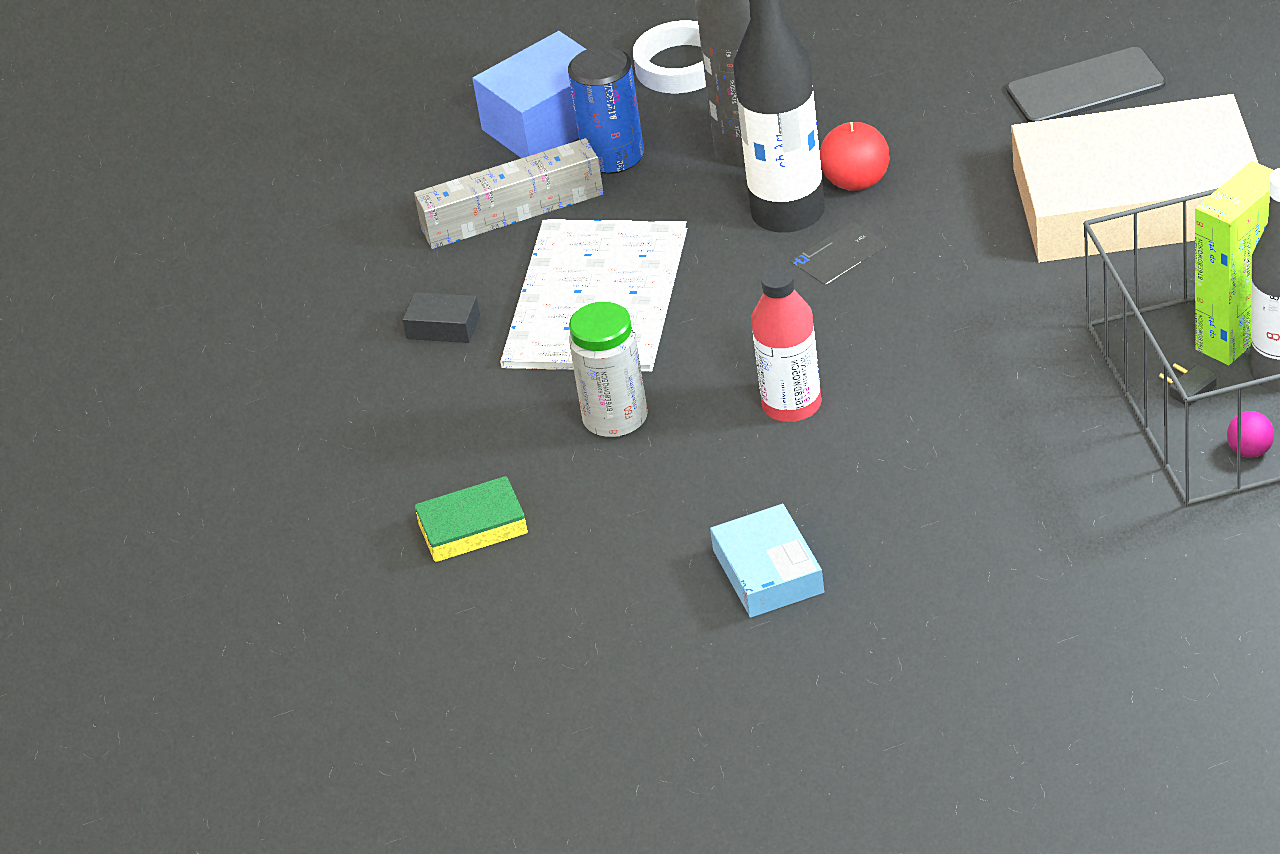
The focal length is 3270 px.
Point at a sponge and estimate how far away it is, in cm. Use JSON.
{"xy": [471, 518], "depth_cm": 302.7}
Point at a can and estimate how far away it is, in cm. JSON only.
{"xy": [607, 107], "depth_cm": 336.8}
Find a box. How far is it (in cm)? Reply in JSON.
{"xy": [1228, 261], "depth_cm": 301.2}
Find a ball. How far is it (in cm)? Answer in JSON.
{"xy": [1251, 434], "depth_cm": 297.2}
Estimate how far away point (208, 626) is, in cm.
299.8
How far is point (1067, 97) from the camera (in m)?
3.421
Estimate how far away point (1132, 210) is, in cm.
307.9
